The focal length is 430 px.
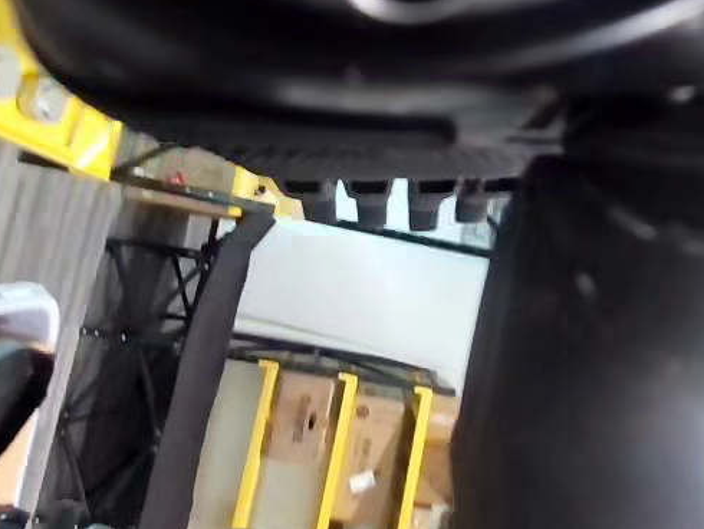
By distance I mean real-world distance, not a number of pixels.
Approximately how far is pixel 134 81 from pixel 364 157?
3.1cm

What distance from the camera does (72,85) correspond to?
56 millimetres

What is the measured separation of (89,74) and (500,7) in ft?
0.15

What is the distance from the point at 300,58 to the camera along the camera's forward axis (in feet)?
0.16

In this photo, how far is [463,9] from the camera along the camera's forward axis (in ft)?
0.14

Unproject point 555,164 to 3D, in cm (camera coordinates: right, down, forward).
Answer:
(2.5, -1.2, 4.9)

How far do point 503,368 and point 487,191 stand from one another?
0.05m

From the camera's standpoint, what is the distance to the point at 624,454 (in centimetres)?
4.7

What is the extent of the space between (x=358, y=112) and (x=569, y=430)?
47mm

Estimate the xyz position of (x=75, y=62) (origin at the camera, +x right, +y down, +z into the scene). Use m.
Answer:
(-0.031, -0.023, 0.052)

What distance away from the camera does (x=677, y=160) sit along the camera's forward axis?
44 mm

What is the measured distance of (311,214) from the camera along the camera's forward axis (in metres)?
0.12

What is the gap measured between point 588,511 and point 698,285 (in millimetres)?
31

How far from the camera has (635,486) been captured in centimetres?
4.7

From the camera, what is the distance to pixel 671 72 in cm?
4.3

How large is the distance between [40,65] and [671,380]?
8.2 centimetres

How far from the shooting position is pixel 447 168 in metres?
0.07

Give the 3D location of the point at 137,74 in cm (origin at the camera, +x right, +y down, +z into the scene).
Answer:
(-2.4, -2.2, 5.2)
